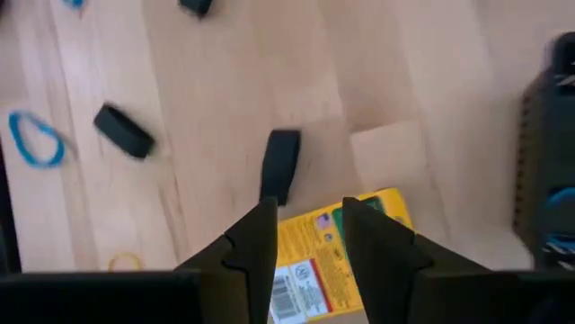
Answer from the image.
In this shot from the gripper camera, is the black clip at pixel [280, 164] aligned to within 1 centimetre with the direction the gripper points?
(1) Yes
(2) No

2

To get to the black clip at pixel [280, 164], does the box at pixel [325, 261] need to travel up or down in the frame?
(1) up
(2) down

1

is the robot's hand on the left or right of the box at pixel [325, 261] in this shot?
(1) right
(2) left

2

gripper goes 7 centimetres forward, fingertips past the black clip at pixel [280, 164]?
(1) Yes
(2) No

2

Moving 13 centimetres along the pointing direction, do the gripper's fingertips undershoot the box at pixel [325, 261]?
(1) Yes
(2) No

2

